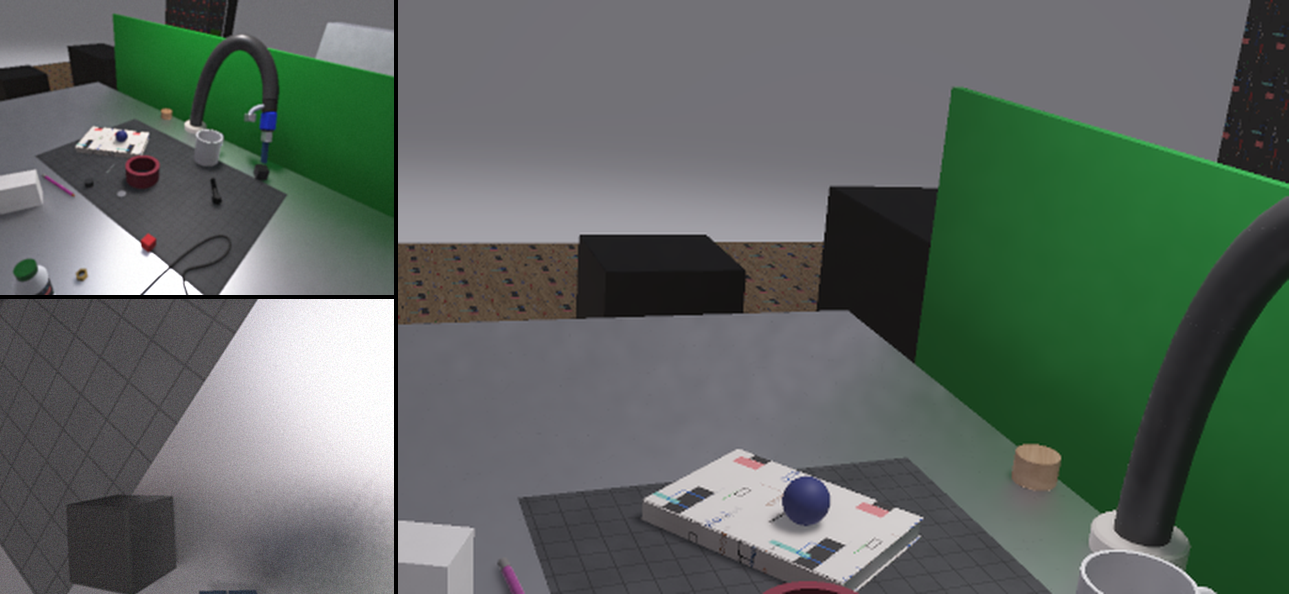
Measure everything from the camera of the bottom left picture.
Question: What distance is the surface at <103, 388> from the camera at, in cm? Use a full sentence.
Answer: The surface at <103, 388> lies at roughly 18.6 centimetres from the camera.

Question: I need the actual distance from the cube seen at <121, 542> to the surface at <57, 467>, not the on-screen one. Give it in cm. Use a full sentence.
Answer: The straight-line distance between the cube seen at <121, 542> and the surface at <57, 467> is 9.4 centimetres.

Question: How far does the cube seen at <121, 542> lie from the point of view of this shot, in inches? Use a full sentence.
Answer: Looking through the camera, the cube seen at <121, 542> is about 5.2 inches away.

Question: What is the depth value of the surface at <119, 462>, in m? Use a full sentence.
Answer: From the lens, the surface at <119, 462> is about 0.180 metres away.

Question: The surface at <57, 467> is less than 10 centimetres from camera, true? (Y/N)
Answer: N

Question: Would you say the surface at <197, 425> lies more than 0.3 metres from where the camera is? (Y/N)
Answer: N

